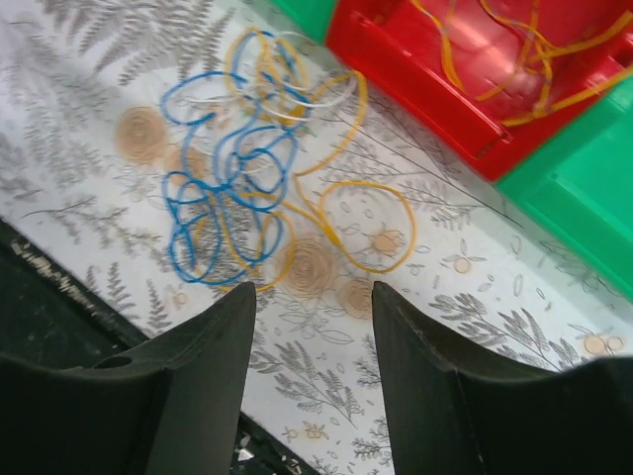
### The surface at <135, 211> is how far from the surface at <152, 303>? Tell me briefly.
That's roughly 0.066 m.

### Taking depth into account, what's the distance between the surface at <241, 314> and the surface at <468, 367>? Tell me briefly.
Best guess: 0.071 m.

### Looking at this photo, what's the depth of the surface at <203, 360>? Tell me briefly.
Somewhere near 0.082 m.

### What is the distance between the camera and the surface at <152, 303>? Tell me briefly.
0.274 m, roughly.

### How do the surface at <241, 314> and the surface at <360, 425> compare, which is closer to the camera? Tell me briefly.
Going with the surface at <241, 314>.

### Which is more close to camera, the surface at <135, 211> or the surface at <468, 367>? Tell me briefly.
The surface at <468, 367> sits closer.

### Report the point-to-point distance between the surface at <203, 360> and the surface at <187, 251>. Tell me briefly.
Estimated: 0.197 m.

